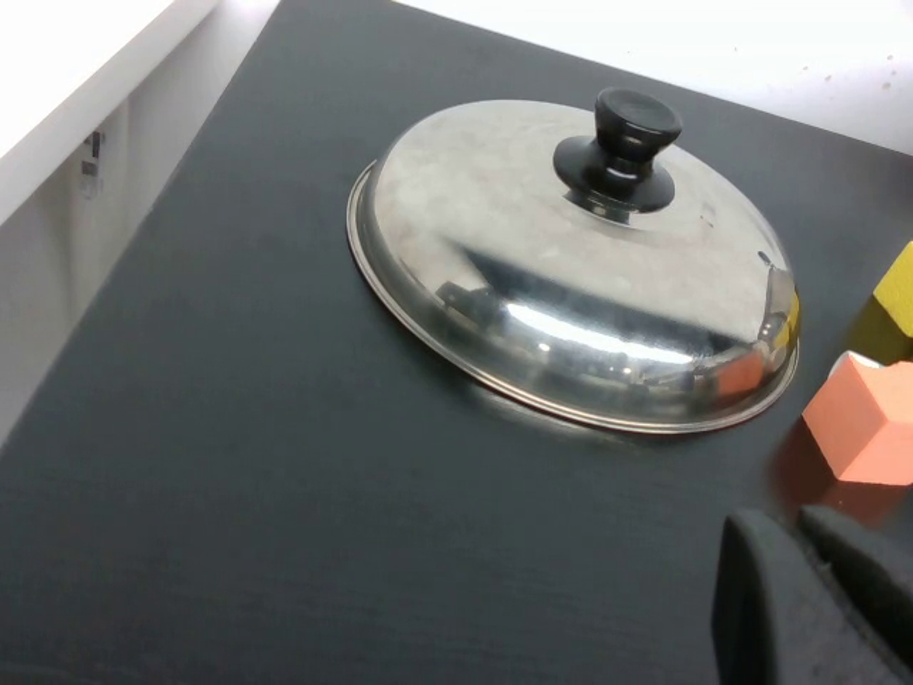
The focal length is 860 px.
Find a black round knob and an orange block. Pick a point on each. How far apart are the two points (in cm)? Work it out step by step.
Black round knob: at (635, 124), depth ~ 34.6 cm
Orange block: at (858, 417), depth ~ 32.7 cm
Difference in the image plane ~ 14.0 cm
Depth difference = 34.6 - 32.7 = 1.9 cm
Straight-line distance = sqrt(difference in the image plane**2 + depth difference**2) = sqrt(14.0**2 + 1.9**2) = 14.1 cm
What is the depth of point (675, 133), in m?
0.354
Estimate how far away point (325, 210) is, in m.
0.388
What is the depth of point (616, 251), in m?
0.341
